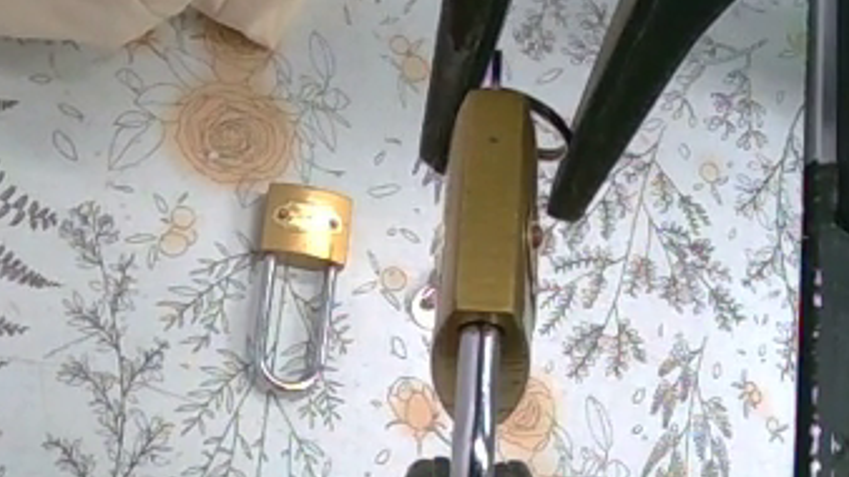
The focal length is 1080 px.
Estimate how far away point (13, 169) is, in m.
0.358
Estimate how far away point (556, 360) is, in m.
0.401
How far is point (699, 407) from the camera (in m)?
0.415
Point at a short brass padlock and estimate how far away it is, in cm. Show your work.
Location: (300, 212)
Endpoints: (279, 390), (312, 189)
Size in the image = sqrt((312 - 279)^2 + (390 - 189)^2) = 204 px
Physical size: about 7.1 cm
Depth = focal length * physical size / size in the image = 1080 * 7.1 / 204 = 37.6 cm
